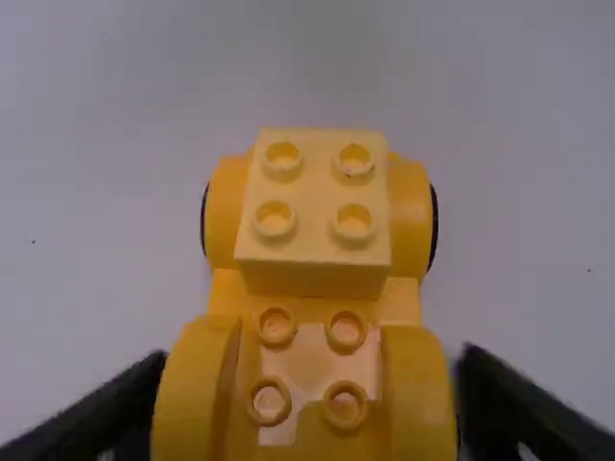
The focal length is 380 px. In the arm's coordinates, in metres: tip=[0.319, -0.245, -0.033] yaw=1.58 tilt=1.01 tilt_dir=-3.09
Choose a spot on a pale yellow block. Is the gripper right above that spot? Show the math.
Pale yellow block: pixel (312, 204)
Going straight down, the gripper lands at: (317, 370)
Offset right in the image ≈ 0.001 m
Offset up in the image ≈ 0.028 m
Image right, in the arm's axes = (cos(yaw), sin(yaw)) = (cos(1.58), sin(1.58)) = (-0.009, 1.000)
Image up, in the arm's axes = (-sin(yaw), cos(yaw)) = (-1.000, -0.009)
Move = offset right · image right + offset up · image up = 0.001 · (-0.009, 1.000) + 0.028 · (-1.000, -0.009) = (-0.028, 0.001) m
New position = tip + move = (0.319, -0.245) + (-0.028, 0.001) = (0.291, -0.244) m
Distance to move = √((-0.028)² + 0.001²) = 0.028 m
Lined up (within 0.02 m)? 0.028 ≥ 0.02, so no
